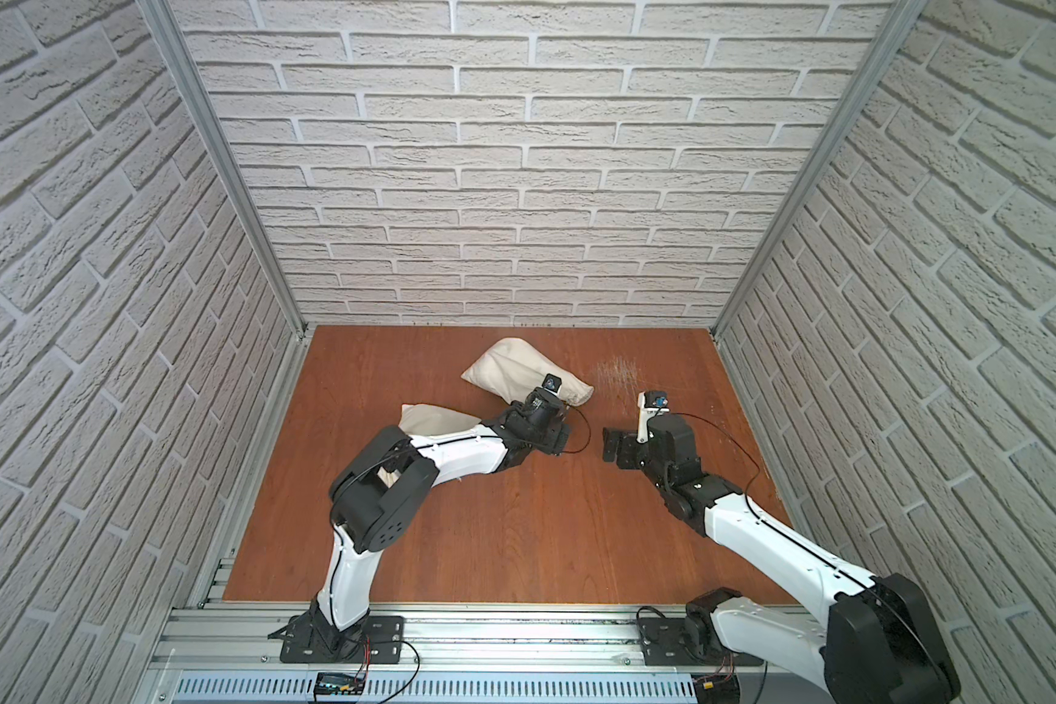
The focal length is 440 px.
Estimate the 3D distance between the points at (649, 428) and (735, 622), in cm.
29.1
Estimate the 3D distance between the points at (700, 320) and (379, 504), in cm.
108.2
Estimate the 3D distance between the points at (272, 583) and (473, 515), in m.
0.391
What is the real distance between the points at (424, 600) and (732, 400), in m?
0.849
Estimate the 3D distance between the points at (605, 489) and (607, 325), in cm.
51.0
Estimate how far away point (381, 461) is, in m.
0.533
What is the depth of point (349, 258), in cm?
109.5
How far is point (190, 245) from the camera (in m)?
0.808
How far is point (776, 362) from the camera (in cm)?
103.2
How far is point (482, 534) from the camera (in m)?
0.876
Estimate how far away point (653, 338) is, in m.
1.228
